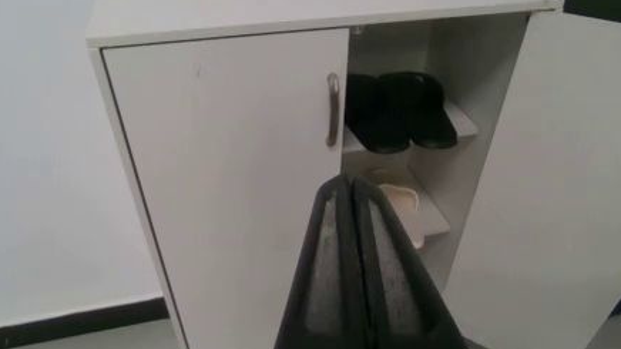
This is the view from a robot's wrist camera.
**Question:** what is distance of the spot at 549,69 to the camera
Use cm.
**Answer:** Approximately 60.5 cm

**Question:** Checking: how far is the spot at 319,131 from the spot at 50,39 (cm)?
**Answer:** Approximately 44.9 cm

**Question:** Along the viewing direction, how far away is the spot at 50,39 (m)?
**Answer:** Approximately 0.718 m

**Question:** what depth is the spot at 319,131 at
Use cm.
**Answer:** Approximately 58.2 cm

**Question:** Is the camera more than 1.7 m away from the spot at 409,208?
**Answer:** No

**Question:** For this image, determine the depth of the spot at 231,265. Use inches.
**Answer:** Approximately 26.7 in

